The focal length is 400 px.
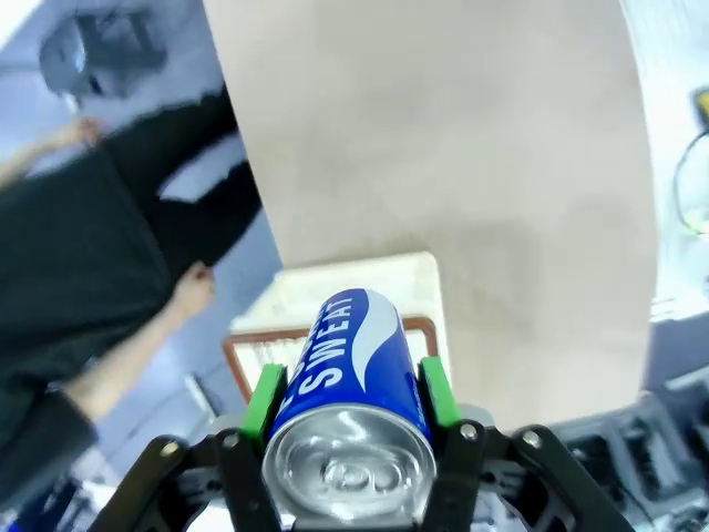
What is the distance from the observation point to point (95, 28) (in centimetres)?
100.8

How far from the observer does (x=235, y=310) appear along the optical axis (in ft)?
5.85

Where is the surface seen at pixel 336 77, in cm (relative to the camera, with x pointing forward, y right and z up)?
(50.6, -2.3, 26.8)

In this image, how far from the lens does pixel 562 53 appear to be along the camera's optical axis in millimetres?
434

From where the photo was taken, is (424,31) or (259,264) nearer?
(424,31)

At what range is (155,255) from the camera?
69.0 cm

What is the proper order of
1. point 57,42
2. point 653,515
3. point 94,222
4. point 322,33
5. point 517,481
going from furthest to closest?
point 653,515, point 57,42, point 94,222, point 322,33, point 517,481

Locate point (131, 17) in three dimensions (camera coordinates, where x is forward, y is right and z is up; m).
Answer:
(1.205, -0.892, 1.028)

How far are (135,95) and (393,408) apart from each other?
1800mm

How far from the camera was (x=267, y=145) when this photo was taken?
561 mm

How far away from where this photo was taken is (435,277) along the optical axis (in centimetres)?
55.1

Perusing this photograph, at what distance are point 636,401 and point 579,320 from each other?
0.26 metres

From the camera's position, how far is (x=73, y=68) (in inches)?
39.45

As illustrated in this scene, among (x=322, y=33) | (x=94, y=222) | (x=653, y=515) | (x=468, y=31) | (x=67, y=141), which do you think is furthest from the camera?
(x=653, y=515)

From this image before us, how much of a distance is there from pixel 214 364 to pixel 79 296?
1479mm

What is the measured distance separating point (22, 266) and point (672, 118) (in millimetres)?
1125

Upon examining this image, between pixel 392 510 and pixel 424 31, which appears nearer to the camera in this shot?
pixel 392 510

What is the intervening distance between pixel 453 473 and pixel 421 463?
20 millimetres

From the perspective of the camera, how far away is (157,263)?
69.3cm

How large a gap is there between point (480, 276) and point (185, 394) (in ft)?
6.46

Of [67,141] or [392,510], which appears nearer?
[392,510]

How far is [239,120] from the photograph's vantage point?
0.55m

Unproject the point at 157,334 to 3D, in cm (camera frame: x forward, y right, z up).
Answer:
(69.4, -36.9, -11.6)
